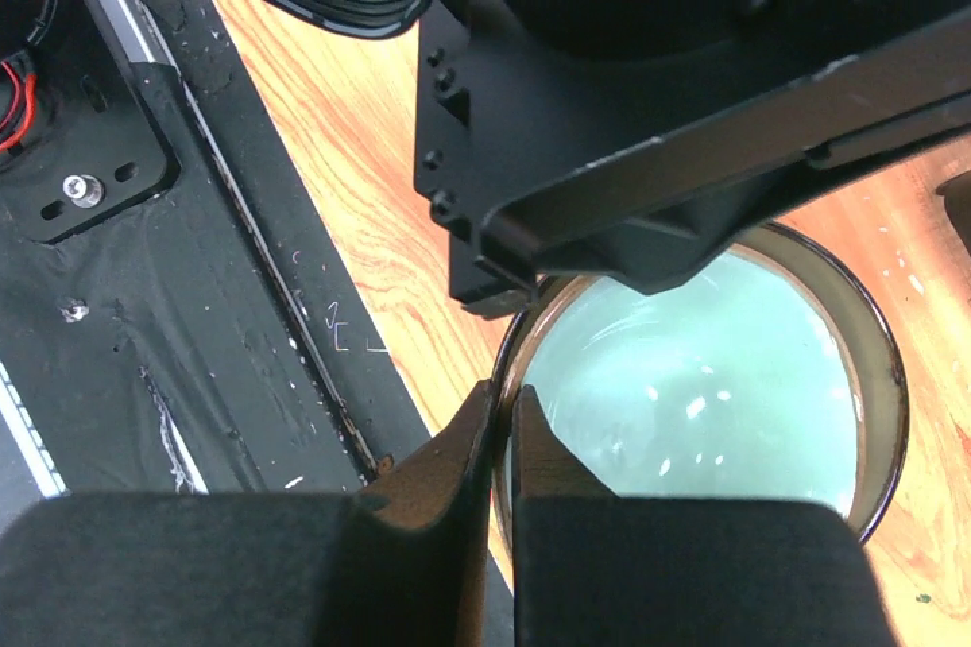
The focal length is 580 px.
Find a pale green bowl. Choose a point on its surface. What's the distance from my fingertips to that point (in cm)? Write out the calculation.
Where the fingertips would meet: at (507, 396), depth ≈ 14.9 cm
Pale green bowl: at (719, 384), depth ≈ 19.1 cm
Forward = object depth − fingertip depth = 19.1 − 14.9 = 4.2 cm
Right of the fingertips ≈ 6.8 cm
Down from the fingertips ≈ 0.2 cm
Distance = √(forward² + right² + down²) = √(4.2² + 6.8² + 0.2²) = 8.0 cm
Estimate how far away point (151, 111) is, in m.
0.248
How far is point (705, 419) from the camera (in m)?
0.191
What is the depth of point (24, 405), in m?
0.248
